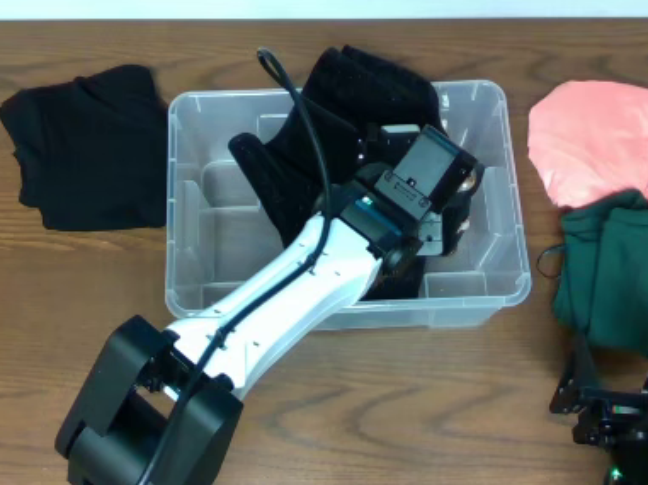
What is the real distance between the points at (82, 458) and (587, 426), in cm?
45.2
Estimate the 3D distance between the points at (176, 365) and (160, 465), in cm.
6.1
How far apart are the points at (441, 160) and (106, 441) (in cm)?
34.1
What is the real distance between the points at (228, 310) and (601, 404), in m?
0.372
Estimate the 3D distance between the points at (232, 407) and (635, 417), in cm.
40.5
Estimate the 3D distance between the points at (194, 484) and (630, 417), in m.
0.406
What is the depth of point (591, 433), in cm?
71.6
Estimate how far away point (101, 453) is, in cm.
49.2
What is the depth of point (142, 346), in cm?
46.8
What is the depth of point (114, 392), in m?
0.475
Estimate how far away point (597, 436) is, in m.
0.721
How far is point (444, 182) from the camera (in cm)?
65.6
